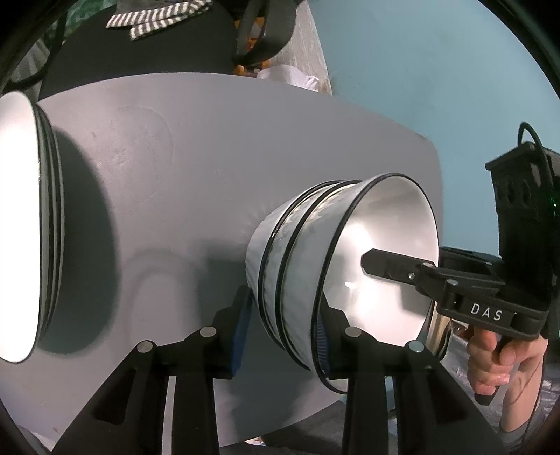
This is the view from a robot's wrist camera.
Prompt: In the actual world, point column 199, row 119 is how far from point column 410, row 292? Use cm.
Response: around 19.5 centimetres

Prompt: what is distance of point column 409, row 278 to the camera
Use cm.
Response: around 11.9 centimetres

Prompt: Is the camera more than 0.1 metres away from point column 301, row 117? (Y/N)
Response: Y

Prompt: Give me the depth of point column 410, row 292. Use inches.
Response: around 5.2 inches

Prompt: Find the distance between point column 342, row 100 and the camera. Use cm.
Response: around 18.9 centimetres

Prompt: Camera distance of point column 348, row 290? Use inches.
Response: around 6.3 inches

